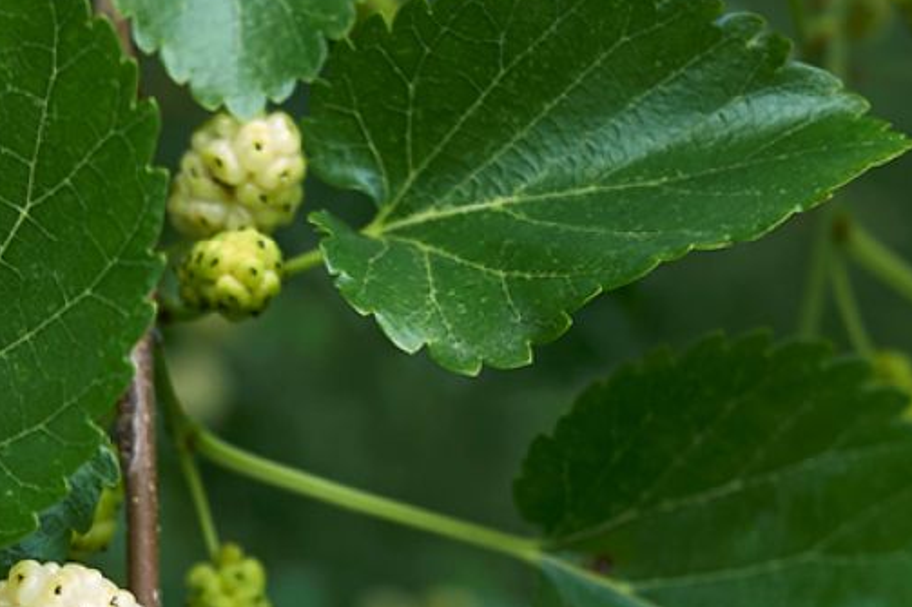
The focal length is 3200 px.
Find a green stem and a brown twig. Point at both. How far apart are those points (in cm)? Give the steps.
Green stem: at (352, 495), depth ≈ 34.2 cm
Brown twig: at (144, 531), depth ≈ 30.3 cm
Offset across the image ≈ 2.3 cm
Depth offset = 34.2 - 30.3 = 3.9 cm
Total distance = √(offset across the image² + depth offset²) = √(2.3² + 3.9²) = 4.5 cm
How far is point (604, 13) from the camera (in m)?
0.299
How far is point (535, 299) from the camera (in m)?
0.297
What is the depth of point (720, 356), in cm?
35.1
